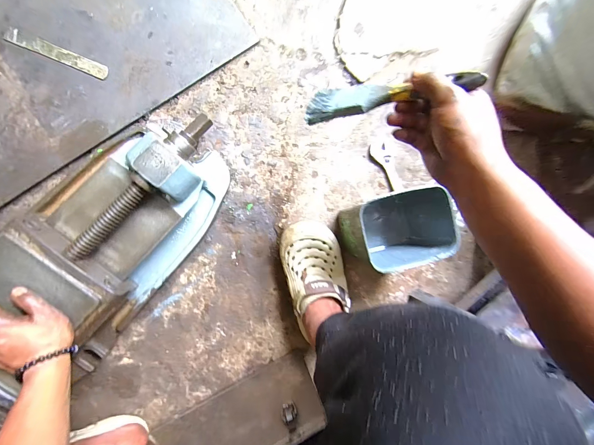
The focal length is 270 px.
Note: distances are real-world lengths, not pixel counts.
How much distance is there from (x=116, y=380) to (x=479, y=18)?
1.164 m

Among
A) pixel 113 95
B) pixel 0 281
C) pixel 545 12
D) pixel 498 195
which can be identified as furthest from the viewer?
pixel 545 12

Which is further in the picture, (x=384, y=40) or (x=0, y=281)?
(x=384, y=40)

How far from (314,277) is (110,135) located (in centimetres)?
46.6

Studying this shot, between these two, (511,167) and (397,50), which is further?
(397,50)

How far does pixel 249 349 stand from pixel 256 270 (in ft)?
0.567

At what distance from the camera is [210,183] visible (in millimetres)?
524

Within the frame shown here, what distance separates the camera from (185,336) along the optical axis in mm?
561

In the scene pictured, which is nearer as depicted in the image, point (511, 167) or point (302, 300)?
point (511, 167)

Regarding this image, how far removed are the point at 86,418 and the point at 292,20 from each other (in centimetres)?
90.8

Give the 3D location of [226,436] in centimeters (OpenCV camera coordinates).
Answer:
(-11.5, 34.8, 44.3)

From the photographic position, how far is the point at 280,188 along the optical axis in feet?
1.917

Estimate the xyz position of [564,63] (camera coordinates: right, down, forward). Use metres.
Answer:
(0.540, -0.322, 0.552)

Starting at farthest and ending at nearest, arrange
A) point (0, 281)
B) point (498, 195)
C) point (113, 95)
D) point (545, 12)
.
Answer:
point (545, 12)
point (113, 95)
point (0, 281)
point (498, 195)

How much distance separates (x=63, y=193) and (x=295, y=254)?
0.428m

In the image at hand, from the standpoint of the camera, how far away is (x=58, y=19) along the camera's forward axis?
1.625 ft

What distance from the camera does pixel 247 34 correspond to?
562 millimetres

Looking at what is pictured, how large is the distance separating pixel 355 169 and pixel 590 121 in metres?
0.491

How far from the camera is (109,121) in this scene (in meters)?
0.509

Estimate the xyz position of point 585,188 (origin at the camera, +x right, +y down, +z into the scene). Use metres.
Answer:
(0.706, -0.083, 0.667)

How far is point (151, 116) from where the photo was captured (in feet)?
1.745

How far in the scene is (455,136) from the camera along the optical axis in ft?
0.790

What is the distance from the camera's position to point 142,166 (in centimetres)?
41.0
